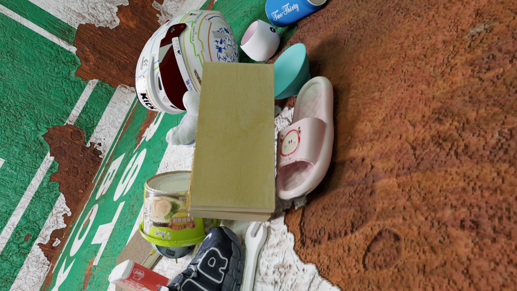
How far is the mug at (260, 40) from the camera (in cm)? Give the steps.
Edges: (271, 25), (250, 57)
Actual size parallel to the image plane ~ 9.5 cm
Apparent size = sqrt((271 - 250)**2 + (57 - 25)**2) = 38 px
Focal length ~ 370 px
Distance from the camera = focal length * actual size / apparent size = 370 * 9.5 / 38 = 92.5 cm
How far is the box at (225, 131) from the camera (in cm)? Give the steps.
Edges: (237, 62), (230, 219)
Actual size parallel to the image plane ~ 25.0 cm
Apparent size = sqrt((237 - 230)**2 + (219 - 62)**2) = 157 px
Distance from the camera = focal length * actual size / apparent size = 370 * 25.0 / 157 = 58.9 cm
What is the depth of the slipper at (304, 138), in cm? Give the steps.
Edges: (307, 81), (304, 195)
Actual size parallel to the image plane ~ 17.5 cm
Apparent size = sqrt((307 - 304)**2 + (195 - 81)**2) = 114 px
Distance from the camera = focal length * actual size / apparent size = 370 * 17.5 / 114 = 56.8 cm
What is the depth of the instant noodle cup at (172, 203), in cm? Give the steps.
Edges: (139, 224), (219, 224)
Actual size parallel to the image plane ~ 14.4 cm
Apparent size = 219 - 139 = 80 px
Distance from the camera = focal length * actual size / apparent size = 370 * 14.4 / 80 = 66.6 cm
